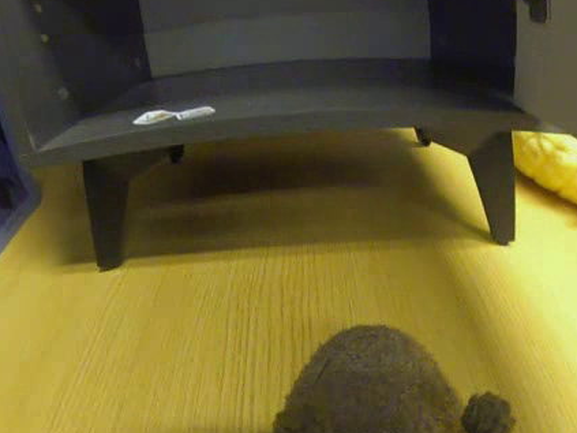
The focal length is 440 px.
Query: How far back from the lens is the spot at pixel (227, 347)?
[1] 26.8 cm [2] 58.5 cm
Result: 1
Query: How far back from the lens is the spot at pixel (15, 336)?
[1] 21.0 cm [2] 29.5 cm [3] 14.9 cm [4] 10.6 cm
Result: 2
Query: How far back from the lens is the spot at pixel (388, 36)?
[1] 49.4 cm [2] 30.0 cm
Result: 1
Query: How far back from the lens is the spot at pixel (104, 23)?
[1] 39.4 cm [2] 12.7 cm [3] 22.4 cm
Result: 1
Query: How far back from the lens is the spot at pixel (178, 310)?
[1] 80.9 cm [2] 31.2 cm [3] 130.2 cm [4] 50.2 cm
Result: 2
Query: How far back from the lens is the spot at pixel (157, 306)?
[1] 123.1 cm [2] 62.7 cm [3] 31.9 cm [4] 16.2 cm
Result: 3
